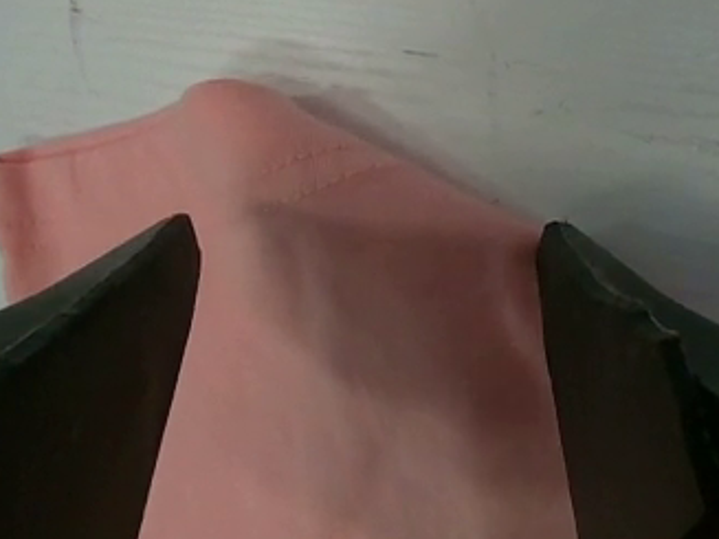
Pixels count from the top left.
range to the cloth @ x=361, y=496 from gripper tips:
6.0 cm.
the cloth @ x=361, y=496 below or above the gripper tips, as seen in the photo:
Below.
